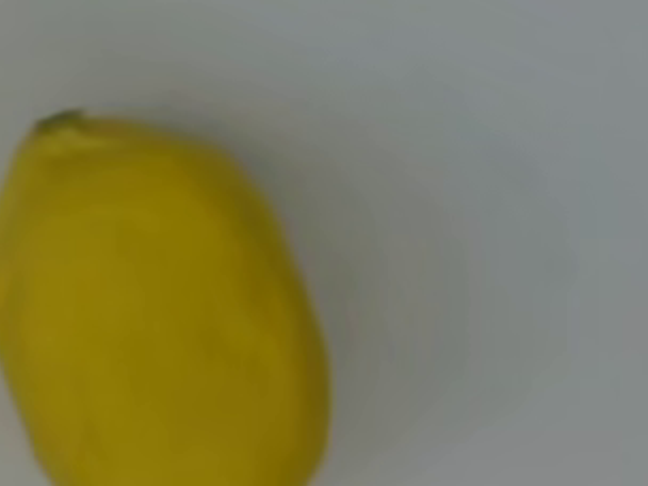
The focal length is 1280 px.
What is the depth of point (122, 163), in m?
0.236
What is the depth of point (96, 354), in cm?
22.5
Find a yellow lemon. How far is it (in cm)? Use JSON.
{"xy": [154, 335], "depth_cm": 22.6}
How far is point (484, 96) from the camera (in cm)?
29.8
